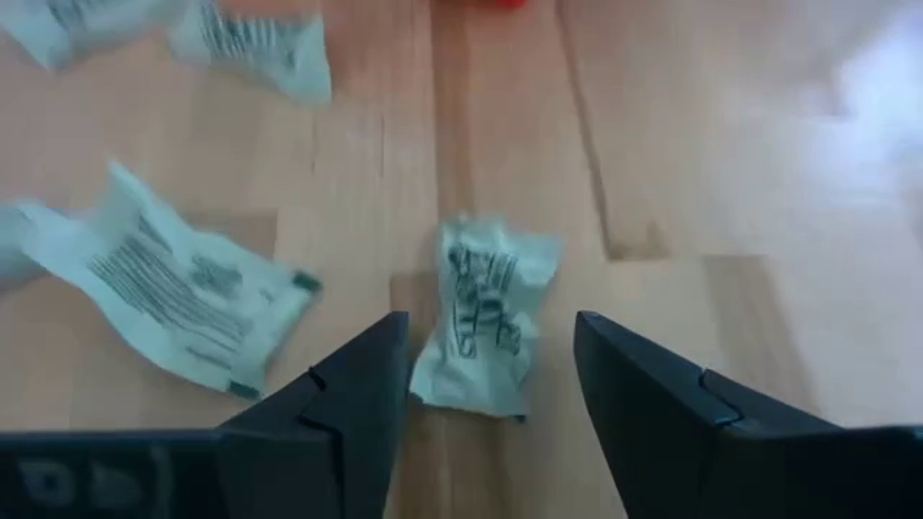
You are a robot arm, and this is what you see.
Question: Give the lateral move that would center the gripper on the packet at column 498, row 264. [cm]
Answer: 0.1 left

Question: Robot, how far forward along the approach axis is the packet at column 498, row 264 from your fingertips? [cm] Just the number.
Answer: 1.2

